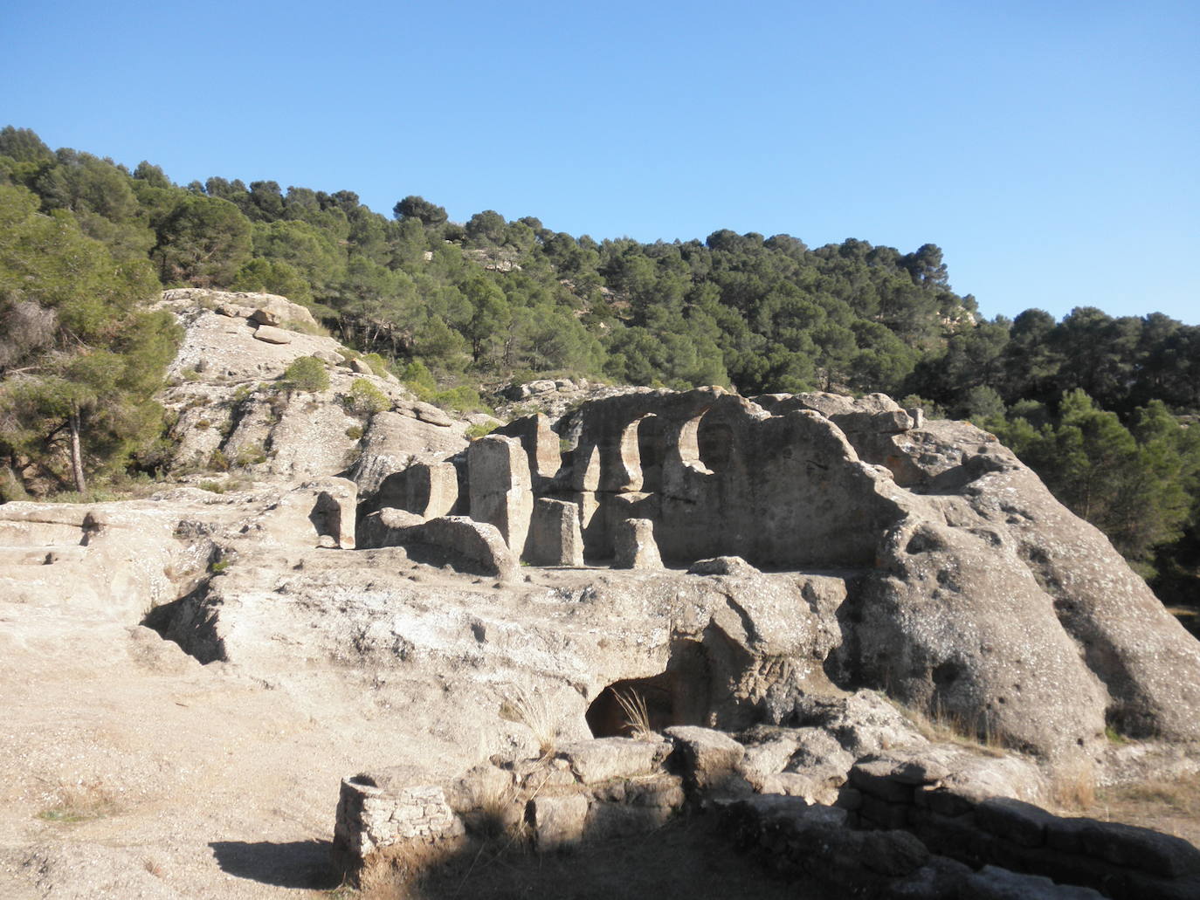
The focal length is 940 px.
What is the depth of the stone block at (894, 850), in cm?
550.8
